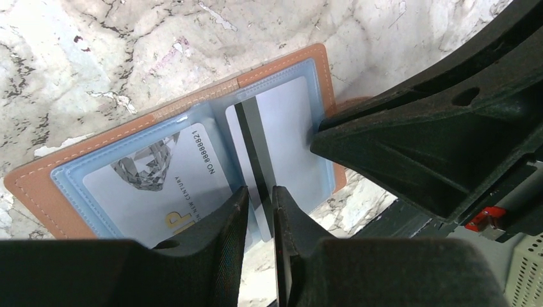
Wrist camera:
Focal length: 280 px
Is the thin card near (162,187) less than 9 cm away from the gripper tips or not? Yes
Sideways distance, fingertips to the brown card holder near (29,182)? Left: 90 mm
